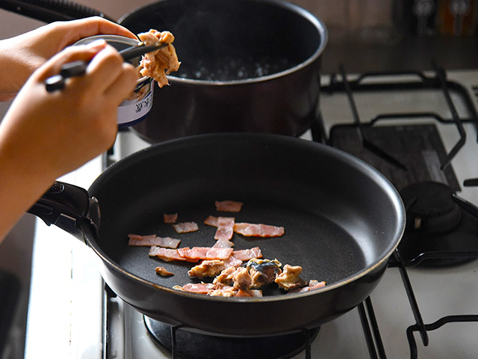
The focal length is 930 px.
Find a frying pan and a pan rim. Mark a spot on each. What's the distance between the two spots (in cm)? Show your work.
Frying pan: pixel (269, 192), depth ≈ 91.5 cm
Pan rim: pixel (260, 137), depth ≈ 89.1 cm
Difference across the image ≈ 5.4 cm
Depth difference = 91.5 - 89.1 = 2.4 cm
Total distance = √(difference across the image² + depth difference²) = √(5.4² + 2.4²) = 5.9 cm
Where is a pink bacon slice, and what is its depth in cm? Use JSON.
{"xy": [205, 253], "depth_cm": 83.4}
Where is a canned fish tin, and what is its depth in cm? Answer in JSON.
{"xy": [142, 87], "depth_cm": 81.2}
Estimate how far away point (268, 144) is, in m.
0.895
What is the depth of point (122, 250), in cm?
84.5
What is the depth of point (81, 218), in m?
0.767
